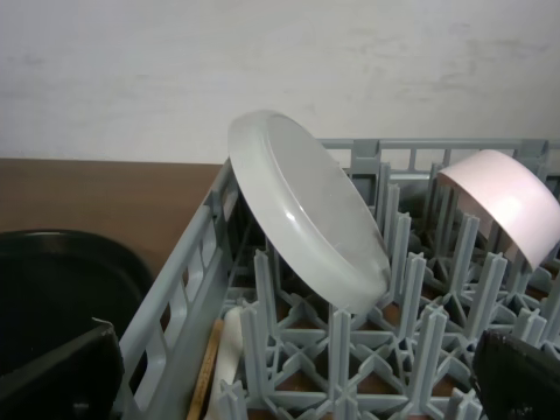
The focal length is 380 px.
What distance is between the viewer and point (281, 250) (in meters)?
0.23

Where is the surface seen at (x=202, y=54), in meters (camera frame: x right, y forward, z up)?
(-0.117, 0.578, 0.236)

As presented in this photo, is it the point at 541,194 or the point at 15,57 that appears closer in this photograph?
the point at 541,194

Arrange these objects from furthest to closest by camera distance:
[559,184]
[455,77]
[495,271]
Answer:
[455,77], [559,184], [495,271]

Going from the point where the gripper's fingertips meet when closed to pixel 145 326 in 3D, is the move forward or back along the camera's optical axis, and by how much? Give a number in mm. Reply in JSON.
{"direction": "forward", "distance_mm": 110}

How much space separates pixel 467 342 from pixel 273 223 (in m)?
0.18

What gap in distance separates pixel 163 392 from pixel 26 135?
67.2 centimetres

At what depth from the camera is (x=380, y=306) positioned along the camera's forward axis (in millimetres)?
325

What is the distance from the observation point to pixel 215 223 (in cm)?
32.6

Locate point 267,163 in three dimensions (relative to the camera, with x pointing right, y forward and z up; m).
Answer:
(-0.007, 0.240, 0.029)

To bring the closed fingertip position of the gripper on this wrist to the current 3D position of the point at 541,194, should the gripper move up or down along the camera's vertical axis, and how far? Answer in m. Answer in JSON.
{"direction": "up", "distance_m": 0.047}

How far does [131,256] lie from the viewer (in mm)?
396

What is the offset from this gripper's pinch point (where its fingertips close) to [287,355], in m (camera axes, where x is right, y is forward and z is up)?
(0.001, 0.190, -0.074)

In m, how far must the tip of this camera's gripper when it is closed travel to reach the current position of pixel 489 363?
0.05

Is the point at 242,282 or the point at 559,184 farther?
the point at 559,184

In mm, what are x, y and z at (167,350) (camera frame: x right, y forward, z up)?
(-67, 228, -84)

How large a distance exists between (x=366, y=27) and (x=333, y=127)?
15.0cm

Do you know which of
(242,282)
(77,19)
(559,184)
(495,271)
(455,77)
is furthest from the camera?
(77,19)

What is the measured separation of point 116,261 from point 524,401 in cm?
39.9

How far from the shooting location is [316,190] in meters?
0.28

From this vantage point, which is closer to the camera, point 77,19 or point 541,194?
point 541,194

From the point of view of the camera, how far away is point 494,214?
0.28 m

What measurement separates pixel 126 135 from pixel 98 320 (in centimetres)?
41.1

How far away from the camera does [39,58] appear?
62.8 cm

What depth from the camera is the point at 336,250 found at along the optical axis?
0.23 m

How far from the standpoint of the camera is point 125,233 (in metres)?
0.48

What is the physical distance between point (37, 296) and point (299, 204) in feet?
0.98
